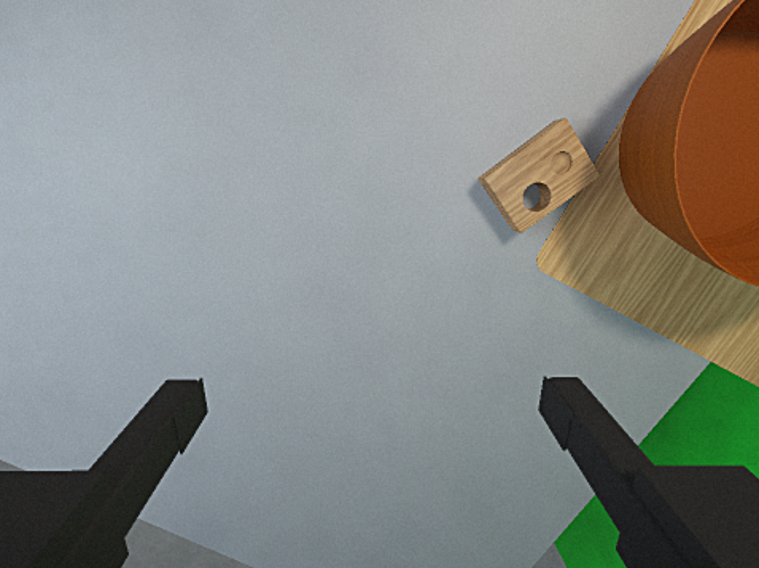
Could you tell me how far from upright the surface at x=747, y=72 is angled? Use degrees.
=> 90
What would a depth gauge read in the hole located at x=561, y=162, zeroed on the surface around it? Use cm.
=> 0.4
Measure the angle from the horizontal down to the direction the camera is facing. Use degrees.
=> 73
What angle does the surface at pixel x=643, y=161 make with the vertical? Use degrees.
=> 15
